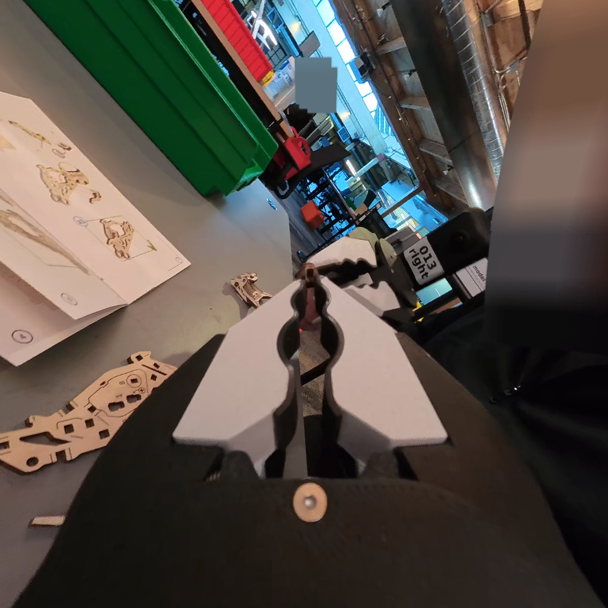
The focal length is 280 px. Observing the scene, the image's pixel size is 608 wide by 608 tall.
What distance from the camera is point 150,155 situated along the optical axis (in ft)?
1.084

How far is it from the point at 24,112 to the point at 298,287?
0.254m

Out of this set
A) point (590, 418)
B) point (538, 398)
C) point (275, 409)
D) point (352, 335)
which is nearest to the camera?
point (275, 409)

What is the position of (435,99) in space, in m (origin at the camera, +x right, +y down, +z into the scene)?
(1.745, -2.690, 3.690)

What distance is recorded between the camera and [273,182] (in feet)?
7.206

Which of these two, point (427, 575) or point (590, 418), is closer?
point (427, 575)

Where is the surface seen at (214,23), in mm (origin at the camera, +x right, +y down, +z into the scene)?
(-398, -1253, 1290)

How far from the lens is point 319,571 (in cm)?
4.1

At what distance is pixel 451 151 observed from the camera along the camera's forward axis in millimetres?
4136

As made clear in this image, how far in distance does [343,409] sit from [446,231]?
0.234m

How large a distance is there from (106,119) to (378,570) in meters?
0.407

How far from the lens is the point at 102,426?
13.7 cm

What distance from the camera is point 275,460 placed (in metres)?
0.215

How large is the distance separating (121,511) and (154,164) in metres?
0.364

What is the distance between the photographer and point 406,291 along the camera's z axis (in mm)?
258

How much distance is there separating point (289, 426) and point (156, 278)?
0.192m

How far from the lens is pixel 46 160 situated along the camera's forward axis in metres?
0.202

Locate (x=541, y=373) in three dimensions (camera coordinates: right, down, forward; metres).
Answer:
(0.222, 0.066, 0.253)

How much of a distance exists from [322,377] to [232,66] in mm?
1880

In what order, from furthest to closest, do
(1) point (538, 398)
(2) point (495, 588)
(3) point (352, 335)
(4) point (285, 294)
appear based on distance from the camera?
(1) point (538, 398)
(4) point (285, 294)
(3) point (352, 335)
(2) point (495, 588)

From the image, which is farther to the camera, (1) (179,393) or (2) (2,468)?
(2) (2,468)

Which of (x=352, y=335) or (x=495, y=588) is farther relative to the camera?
(x=352, y=335)

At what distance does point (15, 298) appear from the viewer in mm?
121
